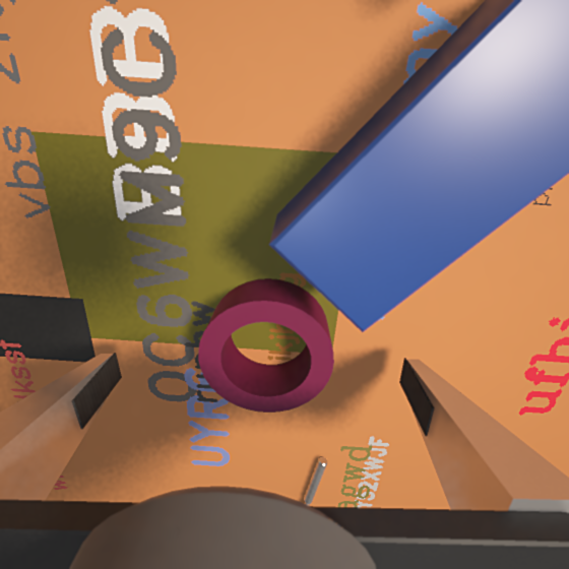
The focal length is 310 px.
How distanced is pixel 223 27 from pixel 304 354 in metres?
0.110

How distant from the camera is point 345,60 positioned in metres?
0.089

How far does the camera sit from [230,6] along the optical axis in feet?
0.278

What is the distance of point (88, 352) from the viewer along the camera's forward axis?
13.2 centimetres

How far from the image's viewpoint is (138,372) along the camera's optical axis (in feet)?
0.446

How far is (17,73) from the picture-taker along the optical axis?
0.303 ft

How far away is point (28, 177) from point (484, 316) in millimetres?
172

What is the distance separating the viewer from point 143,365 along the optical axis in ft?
0.441

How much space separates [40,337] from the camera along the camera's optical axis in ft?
0.427

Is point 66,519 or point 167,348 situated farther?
point 167,348

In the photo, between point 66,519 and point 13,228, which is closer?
point 66,519

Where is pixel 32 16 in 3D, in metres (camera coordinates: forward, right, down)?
(0.087, -0.071, -0.075)

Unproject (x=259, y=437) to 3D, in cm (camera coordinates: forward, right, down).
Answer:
(15.0, -1.2, 7.4)

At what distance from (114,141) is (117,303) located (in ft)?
0.195

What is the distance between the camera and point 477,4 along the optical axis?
8.3 centimetres

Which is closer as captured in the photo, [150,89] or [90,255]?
[150,89]

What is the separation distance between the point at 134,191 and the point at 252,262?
0.153ft

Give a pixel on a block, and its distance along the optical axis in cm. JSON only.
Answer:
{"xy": [438, 162], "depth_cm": 6.3}
